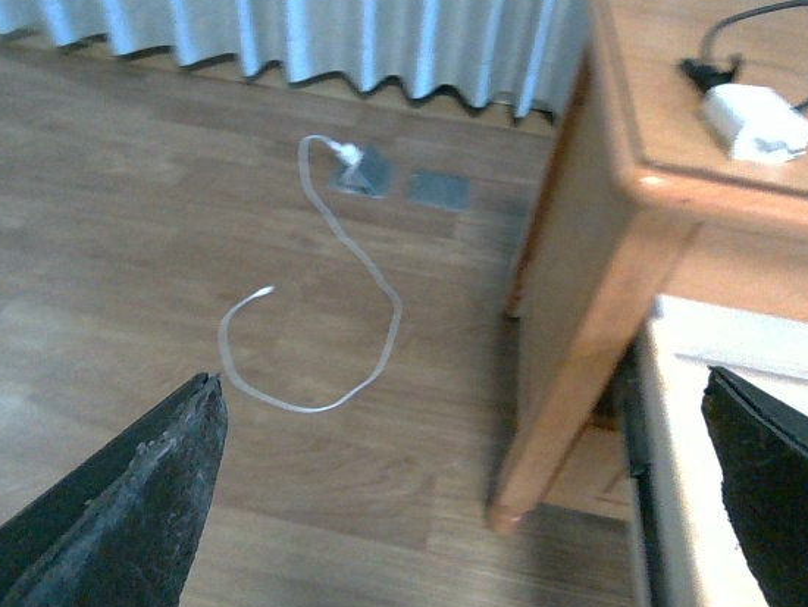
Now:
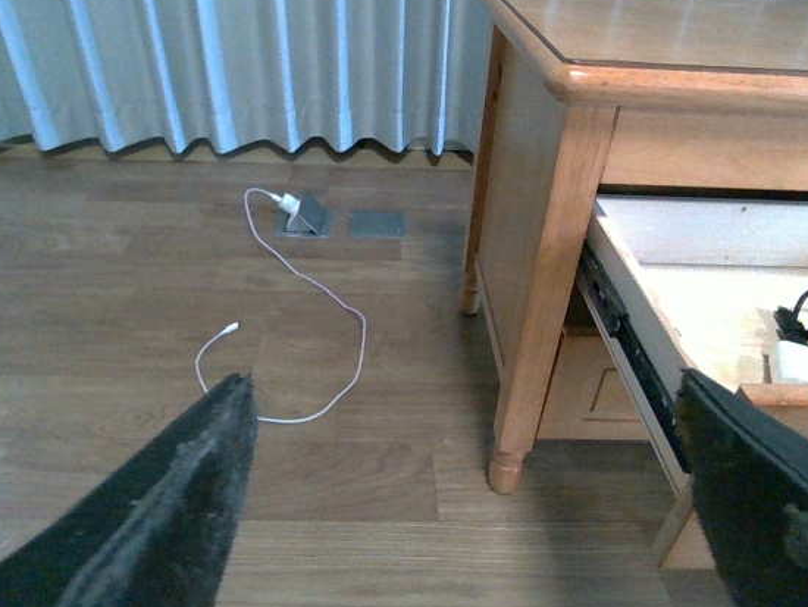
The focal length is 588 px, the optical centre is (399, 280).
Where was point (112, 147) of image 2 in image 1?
[184, 60]
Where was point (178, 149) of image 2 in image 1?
[248, 71]
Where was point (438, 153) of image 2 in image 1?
[520, 114]
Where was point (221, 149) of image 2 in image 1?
[292, 78]
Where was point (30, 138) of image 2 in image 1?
[107, 39]
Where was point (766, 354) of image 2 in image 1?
out of view
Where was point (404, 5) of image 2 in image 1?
out of view
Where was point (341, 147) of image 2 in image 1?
[417, 94]
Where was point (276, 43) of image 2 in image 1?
out of view
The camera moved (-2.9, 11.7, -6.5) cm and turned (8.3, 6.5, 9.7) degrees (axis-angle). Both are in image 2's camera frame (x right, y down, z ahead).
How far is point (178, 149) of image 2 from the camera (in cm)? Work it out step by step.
Match in image 1: (248, 71)
Lens distortion: small
Corrected for the turn = (248, 71) rotated by (-8.3, -6.5, -9.7) degrees = (155, 190)
Parallax in y = 190 - 149 = 41 px
Pixels from centre = 190 - 280 = -90 px
Depth = (focal length * move down - pixels from centre * move ahead) / parallax = (588 * 11.7 - (-90) * (-6.5)) / 41 = (6879.6 - 585) / 41 = 6294.6 / 41 = 153.5 cm
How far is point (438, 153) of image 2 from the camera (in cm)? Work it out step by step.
Match in image 1: (520, 114)
Lens distortion: small
Corrected for the turn = (520, 114) rotated by (-8.3, -6.5, -9.7) degrees = (428, 193)
Parallax in y = 193 - 153 = 40 px
Pixels from centre = 193 - 280 = -87 px
Depth = (focal length * move down - pixels from centre * move ahead) / parallax = (588 * 11.7 - (-87) * (-6.5)) / 40 = (6879.6 - 565.5) / 40 = 6314.1 / 40 = 157.9 cm
